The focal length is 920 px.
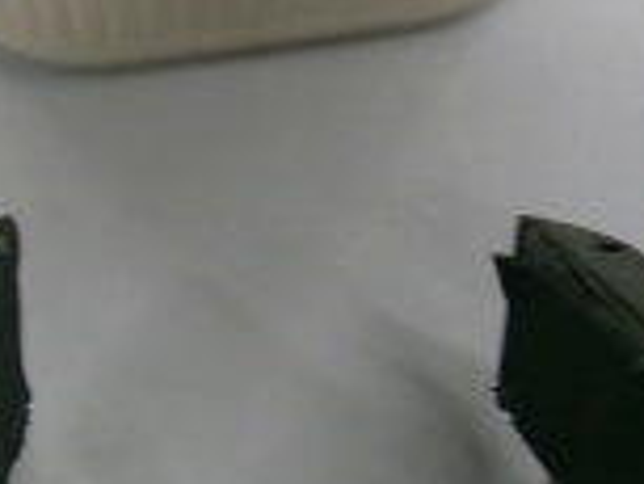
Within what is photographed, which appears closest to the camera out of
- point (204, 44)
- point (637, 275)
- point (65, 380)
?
point (637, 275)

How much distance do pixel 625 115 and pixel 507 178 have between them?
0.86 inches

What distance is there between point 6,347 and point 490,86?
0.09m

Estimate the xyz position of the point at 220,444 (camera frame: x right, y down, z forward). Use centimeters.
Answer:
(-1.3, 2.5, 11.4)

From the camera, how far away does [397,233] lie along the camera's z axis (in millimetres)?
131

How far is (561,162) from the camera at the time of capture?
5.46 inches

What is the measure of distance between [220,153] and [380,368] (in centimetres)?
3.9

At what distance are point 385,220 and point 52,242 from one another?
4.7cm

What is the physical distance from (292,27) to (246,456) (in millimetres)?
64

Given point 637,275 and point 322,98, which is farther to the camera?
point 322,98

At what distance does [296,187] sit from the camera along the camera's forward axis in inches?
5.22

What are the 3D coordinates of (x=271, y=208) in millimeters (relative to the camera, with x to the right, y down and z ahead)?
(-8, -5, 130)

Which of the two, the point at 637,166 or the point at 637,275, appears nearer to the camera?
the point at 637,275

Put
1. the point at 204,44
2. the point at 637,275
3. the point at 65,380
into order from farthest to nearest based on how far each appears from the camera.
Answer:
the point at 204,44 > the point at 65,380 > the point at 637,275

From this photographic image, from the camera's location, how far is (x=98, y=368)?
0.384 feet

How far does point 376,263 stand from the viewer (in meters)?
0.13

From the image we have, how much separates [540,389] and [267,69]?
2.79 inches

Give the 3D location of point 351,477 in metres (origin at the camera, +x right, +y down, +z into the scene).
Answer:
(0.003, 0.029, 0.114)

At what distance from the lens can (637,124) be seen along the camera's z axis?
143mm

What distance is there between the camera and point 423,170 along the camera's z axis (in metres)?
0.14

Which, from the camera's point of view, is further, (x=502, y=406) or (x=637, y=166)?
(x=637, y=166)

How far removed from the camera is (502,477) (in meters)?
0.12

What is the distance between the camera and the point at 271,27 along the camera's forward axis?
13.6 cm
